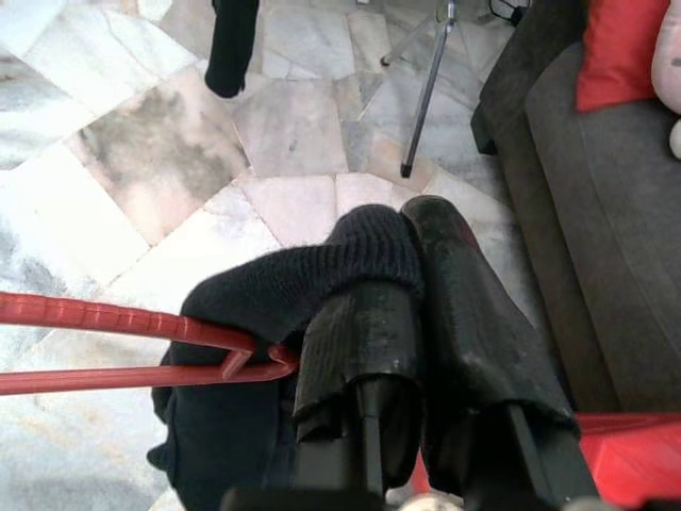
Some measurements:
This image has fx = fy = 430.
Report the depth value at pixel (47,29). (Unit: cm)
102.4 centimeters

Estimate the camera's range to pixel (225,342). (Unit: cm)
12.4 centimeters

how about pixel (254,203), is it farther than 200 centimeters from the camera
no

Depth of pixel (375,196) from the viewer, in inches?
41.2 inches

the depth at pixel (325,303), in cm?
6.6 centimeters

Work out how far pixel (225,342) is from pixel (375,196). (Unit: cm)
94.2 centimeters

